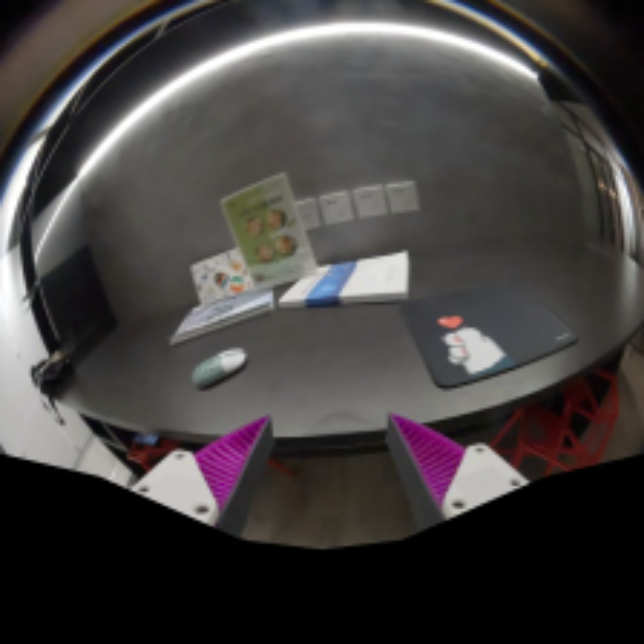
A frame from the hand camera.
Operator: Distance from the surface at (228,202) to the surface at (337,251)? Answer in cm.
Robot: 36.8 cm
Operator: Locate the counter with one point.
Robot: (332,375)
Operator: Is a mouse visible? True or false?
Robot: true
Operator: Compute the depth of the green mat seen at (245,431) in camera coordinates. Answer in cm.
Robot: not in this picture
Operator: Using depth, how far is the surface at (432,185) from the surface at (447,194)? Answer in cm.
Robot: 5.4 cm
